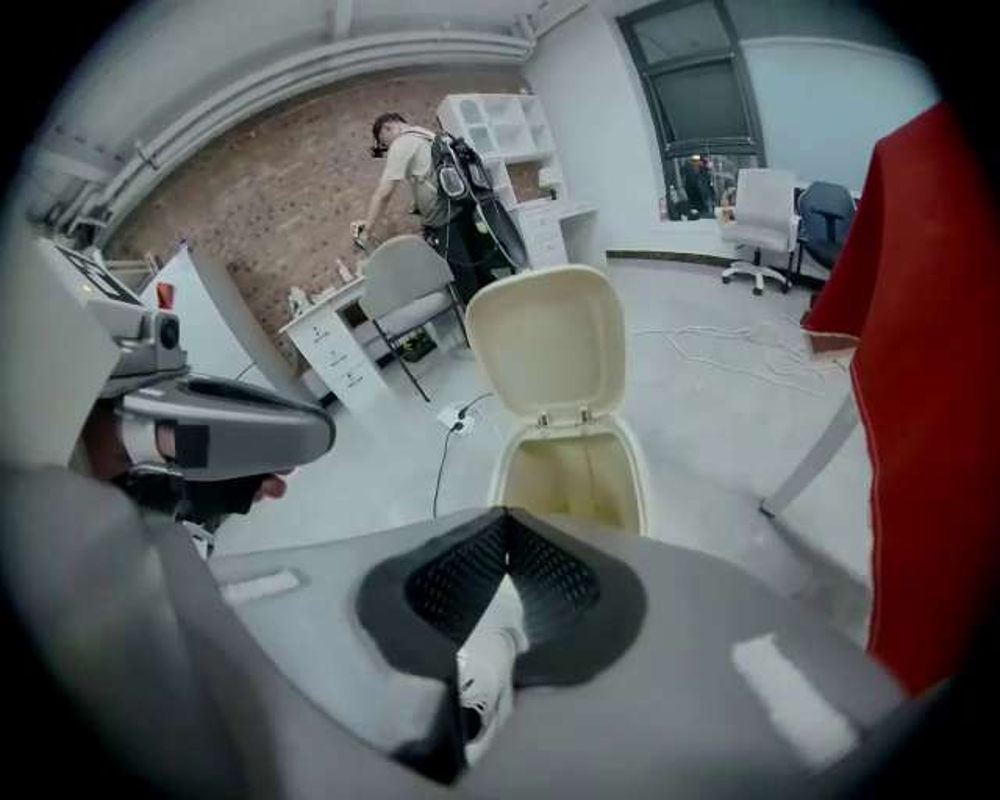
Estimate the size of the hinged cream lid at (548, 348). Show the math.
True span: about 18.3 cm
Opposite edges: (477, 358), (624, 338)
Span in the image = sqrt((624 - 477)^2 + (358 - 338)^2) = 148 px
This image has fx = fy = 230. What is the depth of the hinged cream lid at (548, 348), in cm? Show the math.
Distance = focal length * true span / span in the image = 230 * 18.3 / 148 = 28.4 cm
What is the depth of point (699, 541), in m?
0.44
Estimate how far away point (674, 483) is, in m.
0.57
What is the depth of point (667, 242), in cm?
175.9
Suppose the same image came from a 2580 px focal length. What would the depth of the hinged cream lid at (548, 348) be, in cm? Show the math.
Distance = focal length * true span / span in the image = 2580 * 18.3 / 148 = 319.0 cm
